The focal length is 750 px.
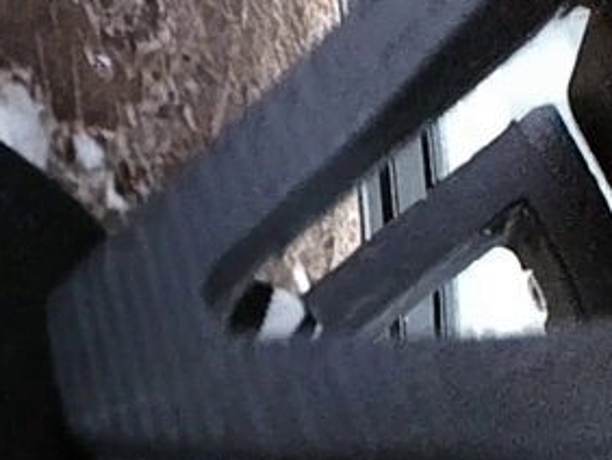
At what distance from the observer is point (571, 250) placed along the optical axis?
103mm

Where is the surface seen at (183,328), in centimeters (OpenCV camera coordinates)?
(-1.1, 0.8, 6.3)

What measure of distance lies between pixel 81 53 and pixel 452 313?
0.142 meters

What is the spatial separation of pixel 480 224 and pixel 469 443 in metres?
0.057

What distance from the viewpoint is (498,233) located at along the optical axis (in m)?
0.109

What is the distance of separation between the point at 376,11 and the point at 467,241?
0.053m

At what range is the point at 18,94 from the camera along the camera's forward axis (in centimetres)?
8.4

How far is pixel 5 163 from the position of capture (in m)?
0.081

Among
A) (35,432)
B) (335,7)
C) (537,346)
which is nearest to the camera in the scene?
(537,346)

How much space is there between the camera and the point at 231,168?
64 millimetres

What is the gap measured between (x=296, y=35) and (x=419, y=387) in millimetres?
103

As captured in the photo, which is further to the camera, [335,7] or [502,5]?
[335,7]

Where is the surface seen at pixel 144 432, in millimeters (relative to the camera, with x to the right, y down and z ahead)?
(-14, 18, 63)

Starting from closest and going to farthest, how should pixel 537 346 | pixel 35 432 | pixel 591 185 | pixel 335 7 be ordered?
1. pixel 537 346
2. pixel 35 432
3. pixel 591 185
4. pixel 335 7

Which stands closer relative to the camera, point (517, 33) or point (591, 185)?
point (517, 33)

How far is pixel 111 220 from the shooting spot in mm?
96

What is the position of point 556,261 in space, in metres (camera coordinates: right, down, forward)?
(0.036, 0.004, 0.104)

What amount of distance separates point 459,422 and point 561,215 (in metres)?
0.059

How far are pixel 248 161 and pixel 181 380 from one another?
2.0 cm

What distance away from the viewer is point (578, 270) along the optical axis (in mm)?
101

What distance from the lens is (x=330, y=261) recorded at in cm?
14.9

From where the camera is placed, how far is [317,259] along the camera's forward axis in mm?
145
